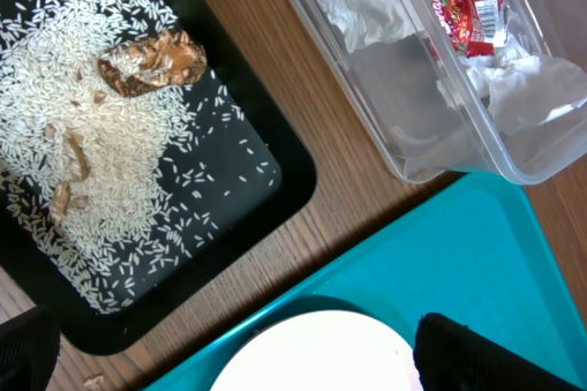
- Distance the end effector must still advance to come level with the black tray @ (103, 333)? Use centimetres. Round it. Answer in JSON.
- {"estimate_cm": 11}
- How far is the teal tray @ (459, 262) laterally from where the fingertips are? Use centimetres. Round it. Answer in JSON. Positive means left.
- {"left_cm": -19}
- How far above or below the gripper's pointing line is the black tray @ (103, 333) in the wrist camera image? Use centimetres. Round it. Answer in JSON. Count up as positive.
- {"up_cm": -11}
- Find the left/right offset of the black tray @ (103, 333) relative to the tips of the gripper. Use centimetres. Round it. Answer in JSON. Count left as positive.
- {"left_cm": 9}
